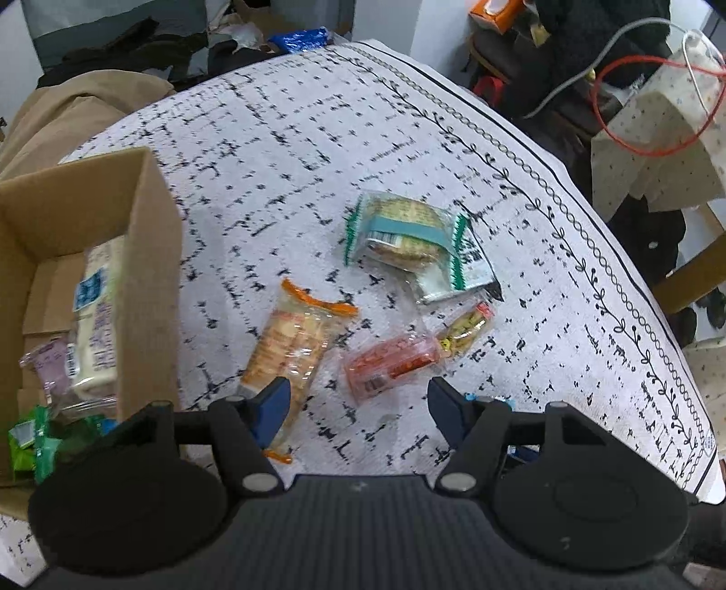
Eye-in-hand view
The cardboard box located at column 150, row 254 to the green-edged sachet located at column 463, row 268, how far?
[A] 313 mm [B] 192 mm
B

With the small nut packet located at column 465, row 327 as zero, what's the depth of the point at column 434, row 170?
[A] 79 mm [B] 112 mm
A

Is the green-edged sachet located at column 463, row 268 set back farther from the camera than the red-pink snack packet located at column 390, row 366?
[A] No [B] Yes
B

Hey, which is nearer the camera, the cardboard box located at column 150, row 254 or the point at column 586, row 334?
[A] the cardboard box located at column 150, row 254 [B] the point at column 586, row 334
A

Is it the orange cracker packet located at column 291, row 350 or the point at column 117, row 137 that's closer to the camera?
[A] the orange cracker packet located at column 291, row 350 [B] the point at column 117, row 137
A

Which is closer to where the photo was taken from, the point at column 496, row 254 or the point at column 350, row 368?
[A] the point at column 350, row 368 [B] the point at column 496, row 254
A

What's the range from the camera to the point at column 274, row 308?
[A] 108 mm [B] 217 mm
B

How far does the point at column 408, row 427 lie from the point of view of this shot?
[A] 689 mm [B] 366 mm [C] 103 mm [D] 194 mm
D

